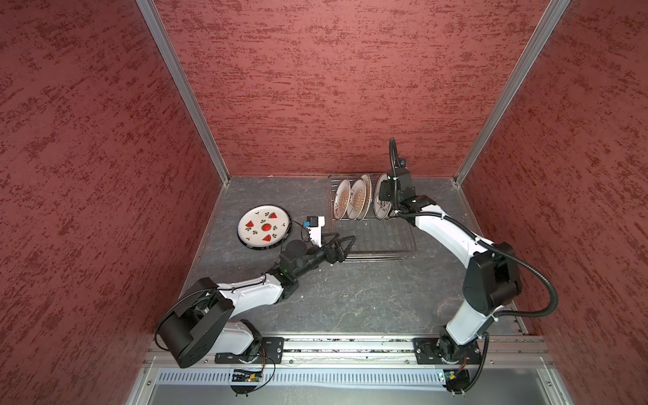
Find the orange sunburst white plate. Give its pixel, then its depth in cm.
(341, 201), 109.3 cm
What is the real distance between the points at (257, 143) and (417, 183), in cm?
80.6
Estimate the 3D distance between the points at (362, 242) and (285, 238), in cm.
31.7
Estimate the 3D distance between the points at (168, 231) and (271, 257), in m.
0.36
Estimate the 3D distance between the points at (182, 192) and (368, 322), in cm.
82.0
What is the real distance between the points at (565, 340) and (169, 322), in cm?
102.0
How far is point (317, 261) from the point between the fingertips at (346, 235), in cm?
13.4
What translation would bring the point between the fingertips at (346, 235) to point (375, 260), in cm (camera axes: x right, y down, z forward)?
12.1, 11.8, 15.2
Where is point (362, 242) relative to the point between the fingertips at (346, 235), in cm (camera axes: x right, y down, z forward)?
8.0, 5.9, 22.1
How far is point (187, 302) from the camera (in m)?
0.47
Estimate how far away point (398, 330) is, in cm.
79.7
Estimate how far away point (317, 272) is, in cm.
92.2
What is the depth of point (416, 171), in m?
1.26
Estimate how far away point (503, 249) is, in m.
0.48
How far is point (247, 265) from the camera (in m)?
0.94
